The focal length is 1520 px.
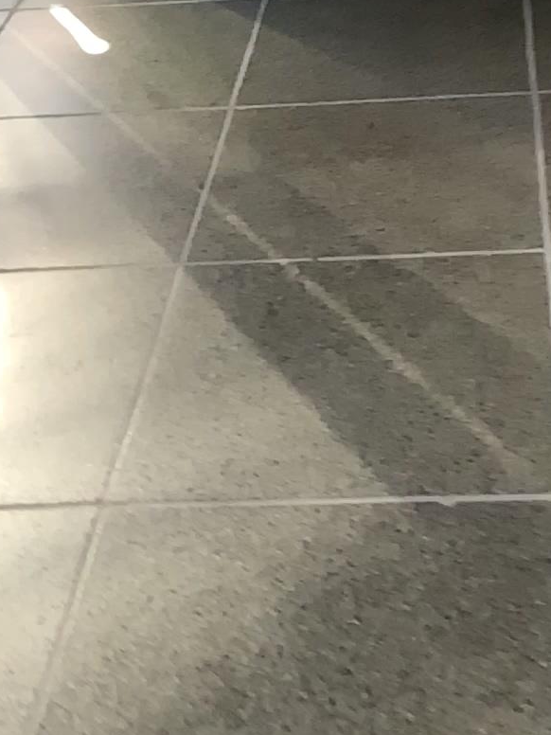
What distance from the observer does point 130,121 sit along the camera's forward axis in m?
3.40

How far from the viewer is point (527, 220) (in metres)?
2.86

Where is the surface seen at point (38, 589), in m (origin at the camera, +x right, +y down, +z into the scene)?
(-0.33, 0.31, 2.19)

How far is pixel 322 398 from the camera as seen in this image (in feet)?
8.13

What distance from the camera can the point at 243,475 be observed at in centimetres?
234

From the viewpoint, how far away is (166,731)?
1.95 m

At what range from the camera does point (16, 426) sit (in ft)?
8.22

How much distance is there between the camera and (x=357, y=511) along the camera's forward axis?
2.25m

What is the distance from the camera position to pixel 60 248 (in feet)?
9.71

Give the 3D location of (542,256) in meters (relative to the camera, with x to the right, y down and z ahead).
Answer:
(0.49, -0.20, 2.75)

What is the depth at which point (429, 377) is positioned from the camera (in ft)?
8.17

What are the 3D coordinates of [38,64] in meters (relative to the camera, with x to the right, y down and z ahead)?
(-0.59, -0.75, 3.74)
